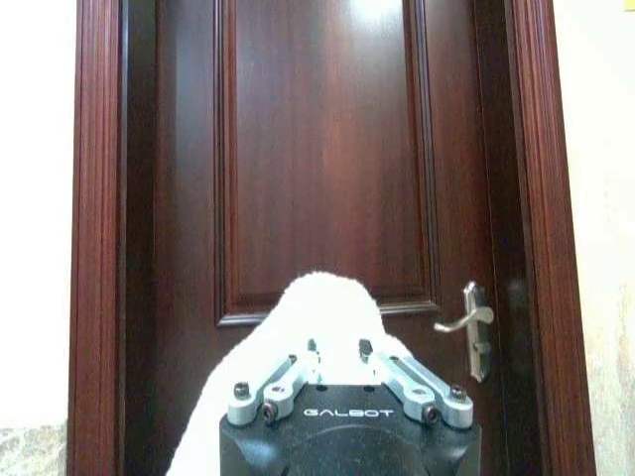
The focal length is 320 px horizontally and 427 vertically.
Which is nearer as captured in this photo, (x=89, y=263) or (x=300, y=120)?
(x=89, y=263)

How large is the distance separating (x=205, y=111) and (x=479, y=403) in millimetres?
687

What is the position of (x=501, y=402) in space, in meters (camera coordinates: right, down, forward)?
(0.352, 0.235, 0.616)

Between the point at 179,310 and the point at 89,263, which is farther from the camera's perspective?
the point at 179,310

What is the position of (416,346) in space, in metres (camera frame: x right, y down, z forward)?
(0.189, 0.156, 0.627)

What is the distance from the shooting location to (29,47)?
1.817 feet

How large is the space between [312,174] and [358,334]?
468 mm

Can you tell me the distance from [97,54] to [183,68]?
15.4cm

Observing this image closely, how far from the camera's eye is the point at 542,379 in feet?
1.748

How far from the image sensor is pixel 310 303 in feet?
0.706

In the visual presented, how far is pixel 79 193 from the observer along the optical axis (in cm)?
50.0

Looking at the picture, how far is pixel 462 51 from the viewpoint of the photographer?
0.680 m

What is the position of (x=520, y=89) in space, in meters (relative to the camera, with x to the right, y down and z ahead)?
(0.360, -0.201, 0.573)

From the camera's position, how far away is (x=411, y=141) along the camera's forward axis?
66.3 cm

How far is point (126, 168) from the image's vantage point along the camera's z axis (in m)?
0.525

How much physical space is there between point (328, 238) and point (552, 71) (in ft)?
1.490

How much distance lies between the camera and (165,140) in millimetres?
632

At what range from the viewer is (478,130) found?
2.187 feet

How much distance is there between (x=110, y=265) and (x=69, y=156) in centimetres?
16.8

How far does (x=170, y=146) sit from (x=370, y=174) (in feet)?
1.305
